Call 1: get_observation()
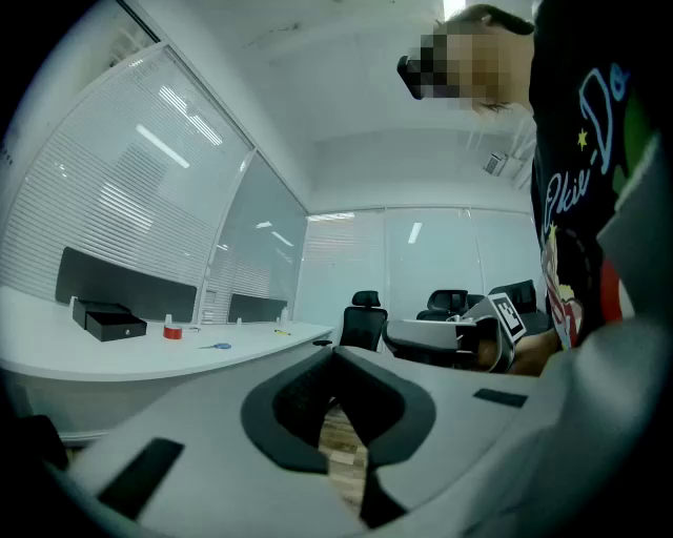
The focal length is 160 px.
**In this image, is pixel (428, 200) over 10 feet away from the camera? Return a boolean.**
False

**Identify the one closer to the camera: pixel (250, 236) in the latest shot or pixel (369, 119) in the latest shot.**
Pixel (250, 236) in the latest shot.

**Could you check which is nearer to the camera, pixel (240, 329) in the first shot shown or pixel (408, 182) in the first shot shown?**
Pixel (240, 329) in the first shot shown.

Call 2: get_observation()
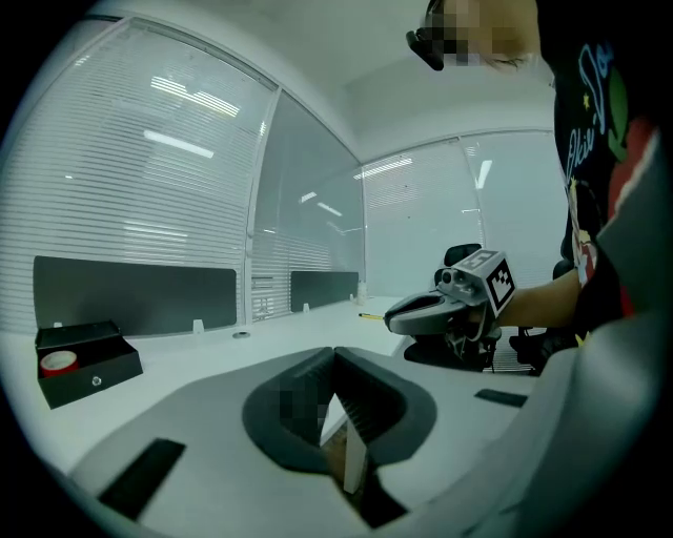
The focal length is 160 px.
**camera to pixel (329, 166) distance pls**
4.1 feet.

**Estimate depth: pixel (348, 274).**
4.4 feet.

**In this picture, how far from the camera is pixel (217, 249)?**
1.9 feet.

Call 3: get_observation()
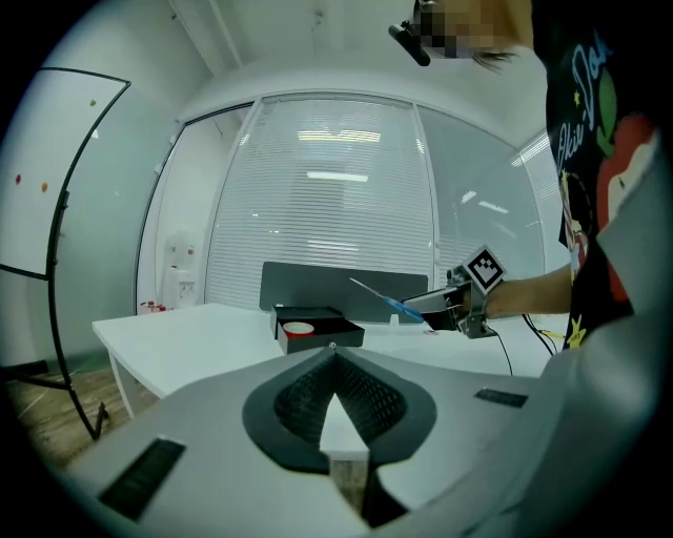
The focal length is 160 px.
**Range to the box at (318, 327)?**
1.7 feet.

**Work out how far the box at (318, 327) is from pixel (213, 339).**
1.0 feet.

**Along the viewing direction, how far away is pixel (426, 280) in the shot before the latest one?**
4.4 feet.

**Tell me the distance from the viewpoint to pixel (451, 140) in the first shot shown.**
6.7 feet.

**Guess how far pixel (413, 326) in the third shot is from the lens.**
2.2 feet.

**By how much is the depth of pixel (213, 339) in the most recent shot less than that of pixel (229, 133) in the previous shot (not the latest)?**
0.7 feet.

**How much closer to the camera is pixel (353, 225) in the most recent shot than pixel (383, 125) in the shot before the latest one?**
2.7 feet.

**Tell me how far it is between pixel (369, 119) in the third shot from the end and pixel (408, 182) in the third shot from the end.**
4.1 feet.

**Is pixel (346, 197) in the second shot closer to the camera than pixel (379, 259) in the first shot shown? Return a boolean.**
True

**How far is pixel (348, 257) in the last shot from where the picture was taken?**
2.5 feet.

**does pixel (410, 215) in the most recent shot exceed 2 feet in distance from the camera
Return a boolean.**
True

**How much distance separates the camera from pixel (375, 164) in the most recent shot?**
2.7 feet.

